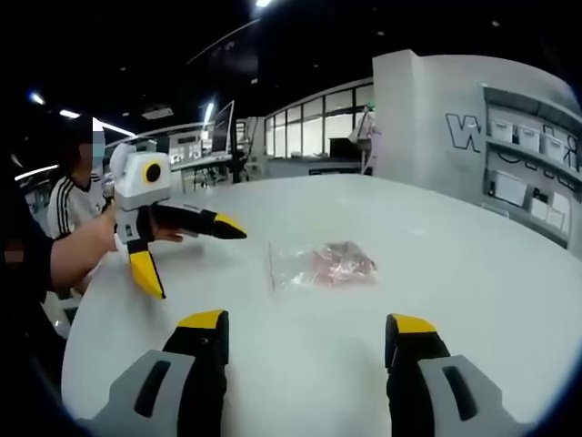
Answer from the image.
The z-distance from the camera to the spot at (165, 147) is 272.5 cm.
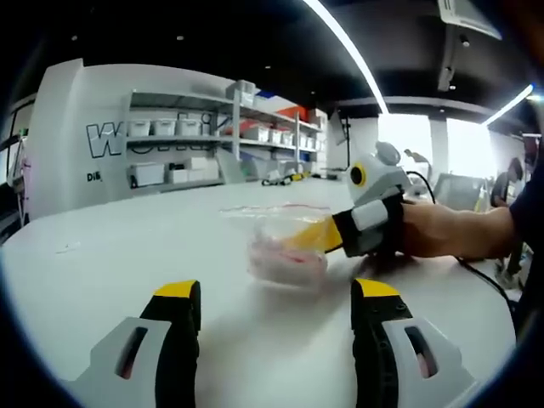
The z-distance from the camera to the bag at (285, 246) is 14.5 cm.
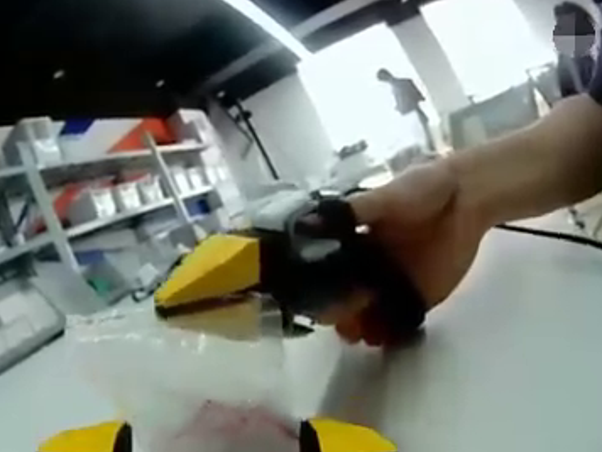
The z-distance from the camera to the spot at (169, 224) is 367.7 cm.
